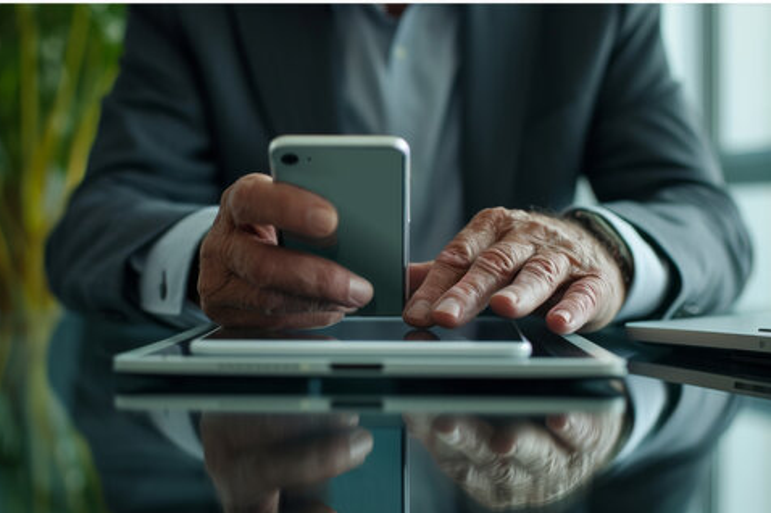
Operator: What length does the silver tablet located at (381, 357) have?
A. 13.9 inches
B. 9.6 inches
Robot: B
